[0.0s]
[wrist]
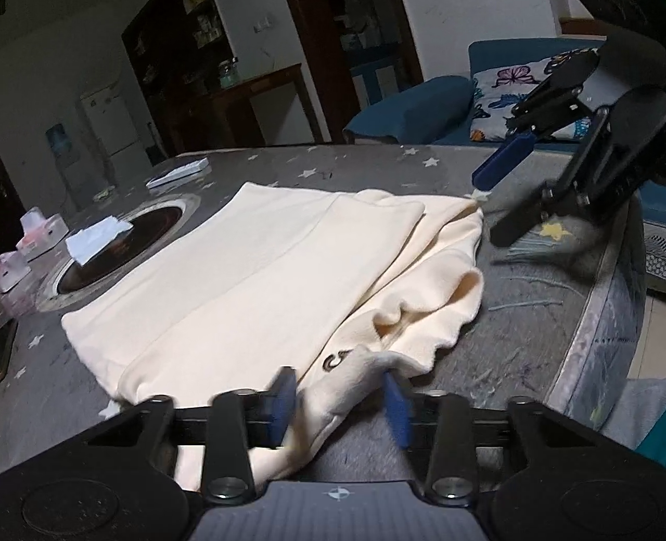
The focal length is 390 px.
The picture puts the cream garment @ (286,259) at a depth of 0.279 m.
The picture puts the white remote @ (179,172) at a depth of 0.769 m.
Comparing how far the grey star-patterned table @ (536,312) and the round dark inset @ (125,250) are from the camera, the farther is the round dark inset.
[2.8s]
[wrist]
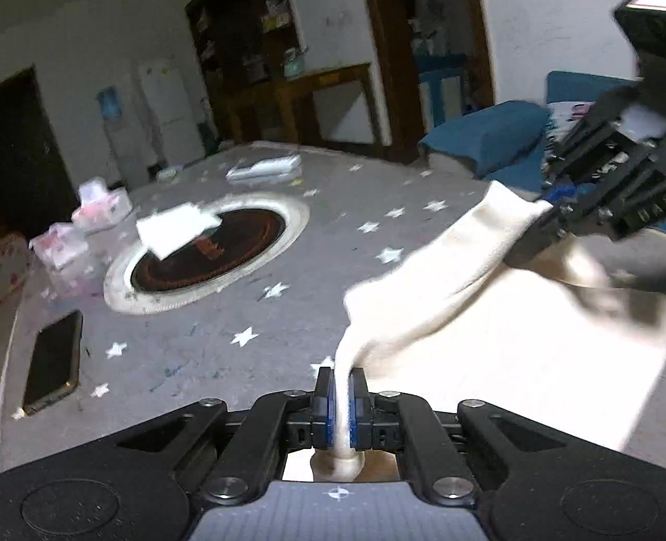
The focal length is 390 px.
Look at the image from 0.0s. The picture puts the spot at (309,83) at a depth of 2.539 m.
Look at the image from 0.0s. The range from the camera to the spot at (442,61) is 1.789 m.
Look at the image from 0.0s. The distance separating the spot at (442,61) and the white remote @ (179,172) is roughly 1.635 m.
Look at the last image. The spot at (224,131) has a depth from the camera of 4.366 m.
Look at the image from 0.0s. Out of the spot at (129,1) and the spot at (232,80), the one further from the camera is the spot at (129,1).
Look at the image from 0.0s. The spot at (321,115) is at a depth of 2.664 m.
